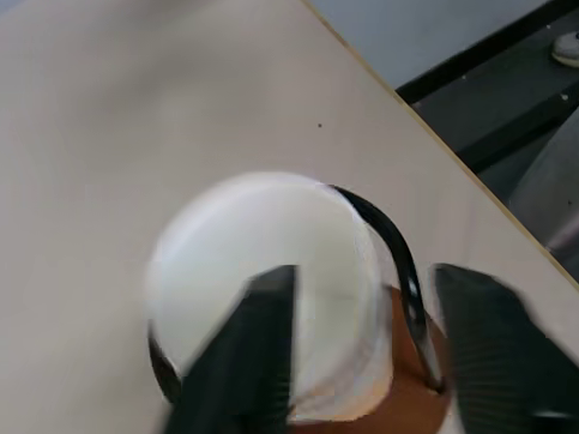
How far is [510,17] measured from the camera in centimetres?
109.8

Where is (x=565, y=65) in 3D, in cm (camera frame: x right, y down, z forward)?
(65.3, -36.0, 109.4)

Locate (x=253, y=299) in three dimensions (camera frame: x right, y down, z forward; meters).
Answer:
(-0.006, 0.015, 0.085)

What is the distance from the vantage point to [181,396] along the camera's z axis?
6.9cm

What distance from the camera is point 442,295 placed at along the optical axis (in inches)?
3.92

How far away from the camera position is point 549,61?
1.109m

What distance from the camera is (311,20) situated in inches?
15.11

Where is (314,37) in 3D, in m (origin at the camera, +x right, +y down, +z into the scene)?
(0.020, -0.139, 0.374)

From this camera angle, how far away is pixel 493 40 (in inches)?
43.92

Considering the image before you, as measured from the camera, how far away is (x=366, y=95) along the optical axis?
1.091 ft

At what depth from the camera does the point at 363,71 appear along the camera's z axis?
0.344 m

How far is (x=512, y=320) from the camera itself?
75 millimetres
